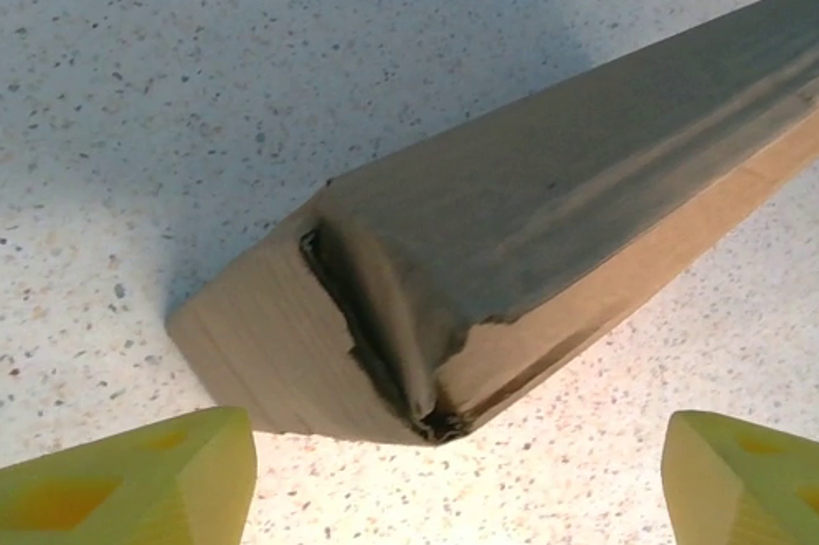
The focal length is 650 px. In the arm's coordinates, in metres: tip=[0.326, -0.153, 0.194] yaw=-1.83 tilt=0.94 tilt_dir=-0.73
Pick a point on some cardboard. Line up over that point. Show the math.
Cardboard: pixel (454, 268)
Where the gripper would land: (203, 427)
Offset right in the image ≈ -0.003 m
Offset up in the image ≈ 0.025 m
Image right, in the arm's axes = (cos(yaw), sin(yaw)) = (cos(-1.83), sin(-1.83)) = (-0.256, -0.967)
Image up, in the arm's axes = (-sin(yaw), cos(yaw)) = (0.967, -0.256)
Move = offset right · image right + offset up · image up = -0.003 · (-0.256, -0.967) + 0.025 · (0.967, -0.256) = (0.025, -0.003) m
Goal = tip + move = (0.326, -0.153) + (0.025, -0.003) = (0.351, -0.156) m
Distance to move = √(0.025² + (-0.003)²) = 0.025 m
Lined up already (within 0.02 m)? 0.025 ≥ 0.02, so no
